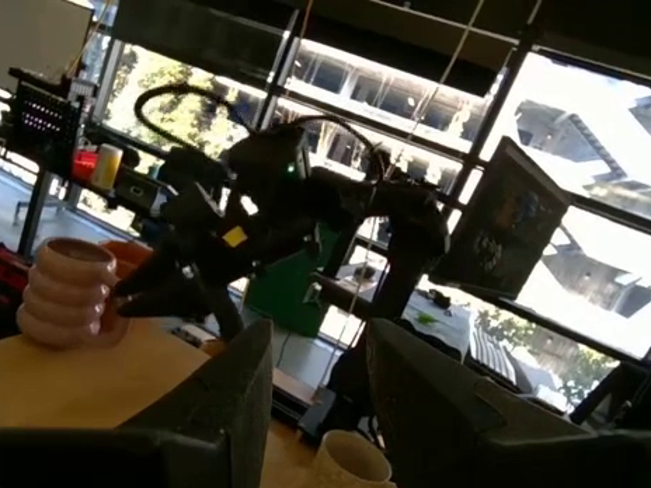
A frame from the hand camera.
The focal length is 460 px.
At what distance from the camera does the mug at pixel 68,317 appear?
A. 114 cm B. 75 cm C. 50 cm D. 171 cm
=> C.
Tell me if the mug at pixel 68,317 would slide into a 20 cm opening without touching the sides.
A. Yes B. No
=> A.
